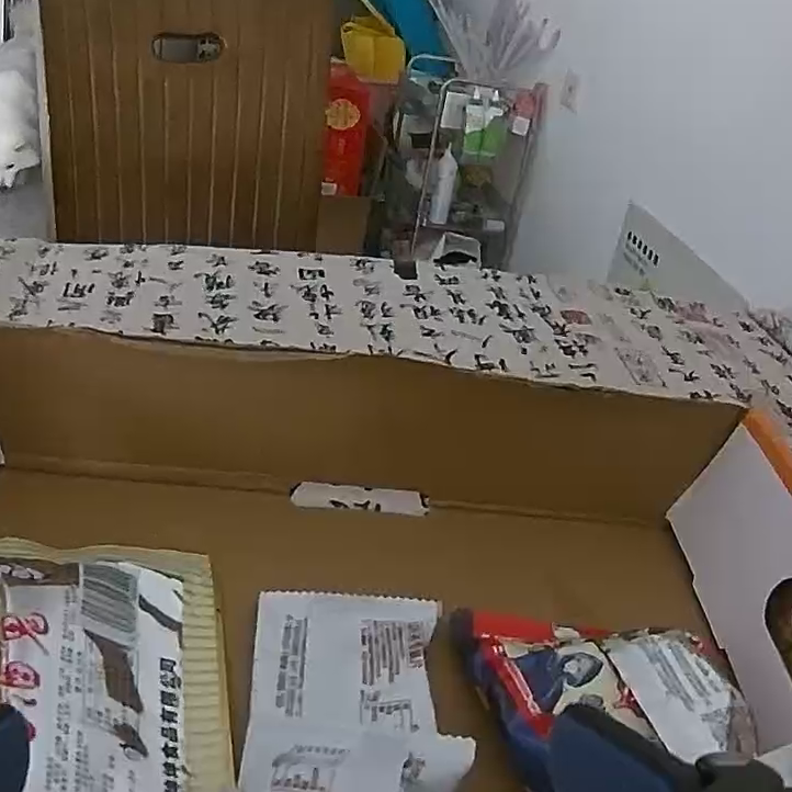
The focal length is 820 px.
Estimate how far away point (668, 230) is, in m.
1.265
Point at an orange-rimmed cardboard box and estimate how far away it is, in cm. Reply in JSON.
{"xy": [572, 506], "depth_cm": 34.8}
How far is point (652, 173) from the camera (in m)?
1.311
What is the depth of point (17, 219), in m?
2.457
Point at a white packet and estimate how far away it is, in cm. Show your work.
Location: (340, 659)
Opposite edges: (253, 661), (425, 666)
Span in the image = √((425 - 253)² + (666 - 661)²) = 172 px
True span ≈ 5.6 cm
Depth = focal length · true span / span in the image = 820 · 5.6 / 172 = 26.7 cm
